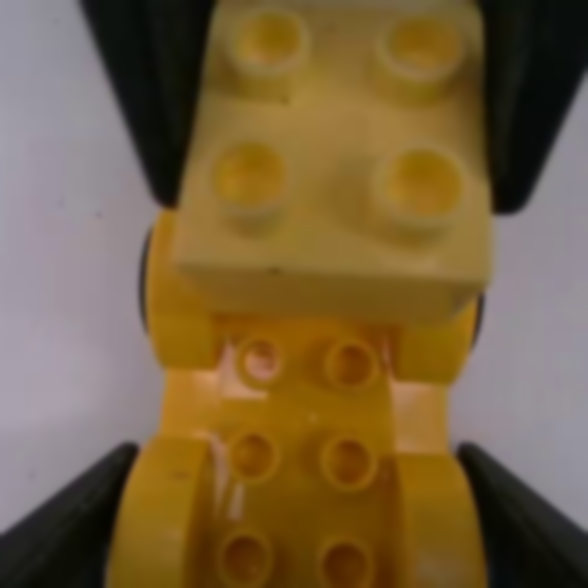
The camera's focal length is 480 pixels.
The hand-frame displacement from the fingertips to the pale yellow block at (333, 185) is 0.4 cm to the right, 6.1 cm up and 2.0 cm back.
